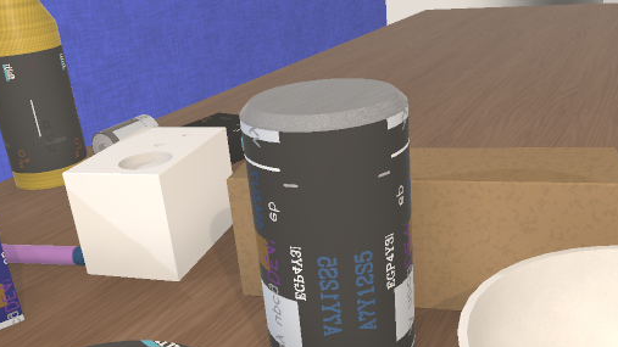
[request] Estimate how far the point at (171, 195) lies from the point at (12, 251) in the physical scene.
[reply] 129 mm
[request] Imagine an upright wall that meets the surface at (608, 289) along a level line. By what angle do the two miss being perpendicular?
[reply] 71°
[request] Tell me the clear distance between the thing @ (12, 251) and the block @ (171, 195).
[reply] 5 mm
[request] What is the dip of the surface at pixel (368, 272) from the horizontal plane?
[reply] 90°
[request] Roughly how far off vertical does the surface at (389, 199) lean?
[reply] 0°
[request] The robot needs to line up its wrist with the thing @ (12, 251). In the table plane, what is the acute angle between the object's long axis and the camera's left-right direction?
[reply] 13°
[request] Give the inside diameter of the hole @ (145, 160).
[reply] 32 mm
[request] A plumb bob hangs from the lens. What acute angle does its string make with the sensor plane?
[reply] 20°
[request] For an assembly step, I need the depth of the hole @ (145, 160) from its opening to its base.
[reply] 6 mm
